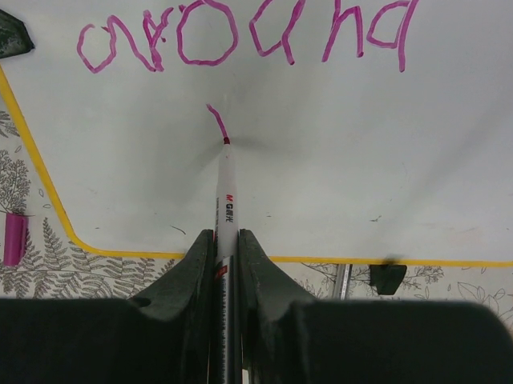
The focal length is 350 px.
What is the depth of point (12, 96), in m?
0.170
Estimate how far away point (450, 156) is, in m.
0.190
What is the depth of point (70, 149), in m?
0.192
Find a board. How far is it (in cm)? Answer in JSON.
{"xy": [386, 100], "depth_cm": 16.8}
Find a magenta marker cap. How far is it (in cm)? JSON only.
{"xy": [16, 222], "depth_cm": 27.5}
